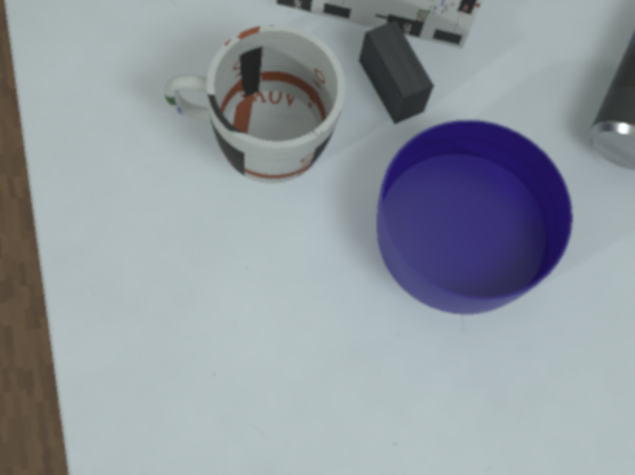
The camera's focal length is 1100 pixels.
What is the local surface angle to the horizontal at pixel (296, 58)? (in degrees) around 86 deg
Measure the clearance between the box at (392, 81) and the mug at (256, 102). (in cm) around 4 cm
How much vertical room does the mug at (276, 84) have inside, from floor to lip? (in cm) around 7 cm
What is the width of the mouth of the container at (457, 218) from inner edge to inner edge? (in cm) around 12 cm
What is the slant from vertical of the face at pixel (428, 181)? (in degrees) around 90 deg
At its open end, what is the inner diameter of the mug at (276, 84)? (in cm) around 8 cm
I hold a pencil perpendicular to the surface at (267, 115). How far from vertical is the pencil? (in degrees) around 0 deg
